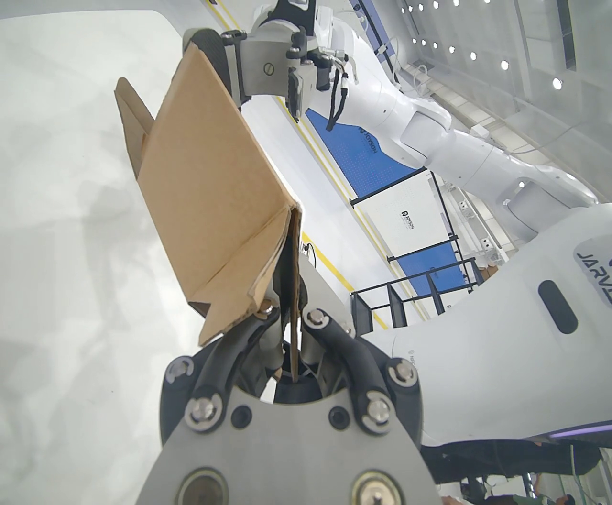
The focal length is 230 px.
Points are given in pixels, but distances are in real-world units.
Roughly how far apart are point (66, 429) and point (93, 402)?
0.03 meters

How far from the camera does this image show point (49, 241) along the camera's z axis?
206mm

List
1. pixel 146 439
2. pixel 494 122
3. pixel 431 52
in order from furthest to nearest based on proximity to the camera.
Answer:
pixel 431 52 → pixel 494 122 → pixel 146 439

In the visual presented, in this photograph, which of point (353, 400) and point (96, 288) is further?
point (96, 288)

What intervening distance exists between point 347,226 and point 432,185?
54.07 inches

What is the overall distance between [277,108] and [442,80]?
15.499 feet

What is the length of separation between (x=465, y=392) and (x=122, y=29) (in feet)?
2.67

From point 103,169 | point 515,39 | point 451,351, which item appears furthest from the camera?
point 515,39

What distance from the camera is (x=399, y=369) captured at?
0.231 ft

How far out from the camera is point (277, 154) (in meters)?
2.10

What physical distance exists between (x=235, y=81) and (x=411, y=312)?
4395 millimetres

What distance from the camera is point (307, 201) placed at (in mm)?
2248

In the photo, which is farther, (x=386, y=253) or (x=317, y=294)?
(x=386, y=253)

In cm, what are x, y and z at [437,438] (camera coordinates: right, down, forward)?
(25.5, 31.9, 37.8)

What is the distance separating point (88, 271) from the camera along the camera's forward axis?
22.7 cm

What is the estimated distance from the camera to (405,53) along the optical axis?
482.2cm

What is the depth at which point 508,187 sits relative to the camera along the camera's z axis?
0.39m

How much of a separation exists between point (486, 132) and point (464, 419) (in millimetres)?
5829

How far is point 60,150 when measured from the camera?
9.29 inches

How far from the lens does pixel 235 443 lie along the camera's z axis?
5.2 centimetres

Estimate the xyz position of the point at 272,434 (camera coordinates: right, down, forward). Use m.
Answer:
(-0.005, 0.043, 0.054)

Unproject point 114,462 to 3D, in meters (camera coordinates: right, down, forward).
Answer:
(-0.163, 0.188, 0.188)

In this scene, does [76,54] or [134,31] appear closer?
[76,54]
